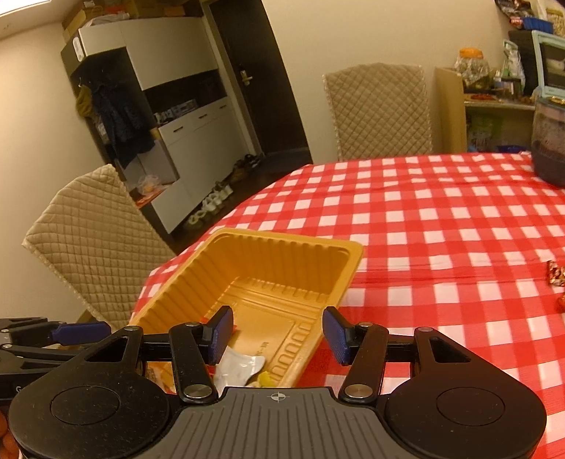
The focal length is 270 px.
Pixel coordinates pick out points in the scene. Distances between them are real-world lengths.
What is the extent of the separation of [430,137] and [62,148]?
2.348 metres

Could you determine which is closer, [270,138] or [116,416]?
[116,416]

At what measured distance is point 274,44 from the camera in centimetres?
251.3

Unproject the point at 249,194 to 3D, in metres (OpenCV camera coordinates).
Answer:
(-0.308, -0.329, 2.564)

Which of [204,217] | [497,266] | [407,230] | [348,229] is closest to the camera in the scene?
[497,266]

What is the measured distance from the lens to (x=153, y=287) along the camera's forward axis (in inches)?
17.38

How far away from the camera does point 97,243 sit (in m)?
0.741

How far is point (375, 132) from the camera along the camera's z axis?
42.39 inches

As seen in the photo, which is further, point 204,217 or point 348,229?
point 204,217

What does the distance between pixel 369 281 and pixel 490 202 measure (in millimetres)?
270

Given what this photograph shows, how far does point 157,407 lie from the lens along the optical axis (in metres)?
0.045

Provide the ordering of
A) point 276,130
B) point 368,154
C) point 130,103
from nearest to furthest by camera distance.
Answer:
1. point 368,154
2. point 130,103
3. point 276,130

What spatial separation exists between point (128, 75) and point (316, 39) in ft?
5.152

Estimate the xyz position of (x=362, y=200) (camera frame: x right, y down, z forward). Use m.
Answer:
(0.140, -0.051, 0.464)

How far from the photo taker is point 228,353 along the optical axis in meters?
0.269

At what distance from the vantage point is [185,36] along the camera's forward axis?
7.197 ft

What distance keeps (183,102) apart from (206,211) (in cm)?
119.1

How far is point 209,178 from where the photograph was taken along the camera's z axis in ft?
8.559

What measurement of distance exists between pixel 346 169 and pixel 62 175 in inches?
80.02

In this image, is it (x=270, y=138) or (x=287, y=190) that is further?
(x=270, y=138)

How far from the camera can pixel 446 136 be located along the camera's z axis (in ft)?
3.535

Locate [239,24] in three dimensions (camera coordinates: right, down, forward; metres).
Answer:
(-0.472, -2.366, 2.466)

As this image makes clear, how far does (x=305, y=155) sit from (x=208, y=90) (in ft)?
4.388
